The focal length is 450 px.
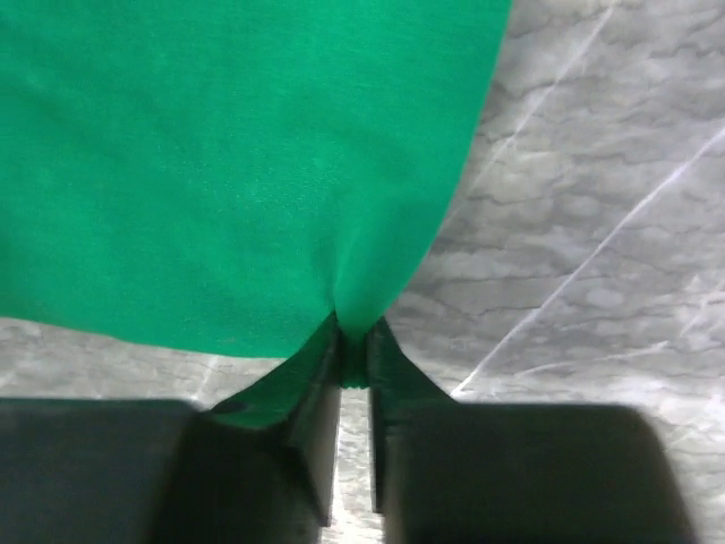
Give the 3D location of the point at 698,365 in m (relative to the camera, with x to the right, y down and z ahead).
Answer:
(0.103, 0.030, 0.138)

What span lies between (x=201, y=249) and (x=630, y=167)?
127 millimetres

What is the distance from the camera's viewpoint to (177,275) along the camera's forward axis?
15.0cm

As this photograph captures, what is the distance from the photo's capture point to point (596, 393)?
0.151 meters

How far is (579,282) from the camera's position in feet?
0.429

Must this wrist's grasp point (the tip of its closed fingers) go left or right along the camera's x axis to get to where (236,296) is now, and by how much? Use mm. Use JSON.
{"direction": "left", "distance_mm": 41}

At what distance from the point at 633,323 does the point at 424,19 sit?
10.6 cm

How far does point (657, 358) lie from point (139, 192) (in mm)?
170

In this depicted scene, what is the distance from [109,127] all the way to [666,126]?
0.483ft

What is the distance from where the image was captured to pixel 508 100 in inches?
4.28

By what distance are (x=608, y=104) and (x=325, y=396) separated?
0.096 m

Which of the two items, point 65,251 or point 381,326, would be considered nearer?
point 381,326

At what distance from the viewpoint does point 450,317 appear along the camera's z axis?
14.5 centimetres

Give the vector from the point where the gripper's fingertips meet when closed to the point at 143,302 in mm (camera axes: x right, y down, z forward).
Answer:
(-76, -7, 9)

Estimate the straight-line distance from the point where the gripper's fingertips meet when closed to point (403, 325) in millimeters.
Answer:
16

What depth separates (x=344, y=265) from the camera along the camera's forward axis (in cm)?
13.7

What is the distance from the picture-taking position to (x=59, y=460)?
0.031 m

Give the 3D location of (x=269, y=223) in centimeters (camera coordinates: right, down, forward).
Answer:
(-3.2, -1.4, 13.7)

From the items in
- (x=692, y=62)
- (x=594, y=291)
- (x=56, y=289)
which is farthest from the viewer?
(x=56, y=289)

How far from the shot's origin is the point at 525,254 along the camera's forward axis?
0.129m

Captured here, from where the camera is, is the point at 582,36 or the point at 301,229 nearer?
the point at 582,36

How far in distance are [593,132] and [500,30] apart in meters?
0.034

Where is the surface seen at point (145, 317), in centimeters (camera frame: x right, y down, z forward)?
(-8.3, 1.8, 16.3)

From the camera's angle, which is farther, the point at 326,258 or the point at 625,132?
the point at 326,258

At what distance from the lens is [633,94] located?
4.08 inches

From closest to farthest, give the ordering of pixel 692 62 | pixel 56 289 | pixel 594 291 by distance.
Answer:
1. pixel 692 62
2. pixel 594 291
3. pixel 56 289

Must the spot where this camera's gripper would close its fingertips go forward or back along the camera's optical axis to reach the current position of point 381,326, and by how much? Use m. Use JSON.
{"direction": "back", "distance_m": 0.020}
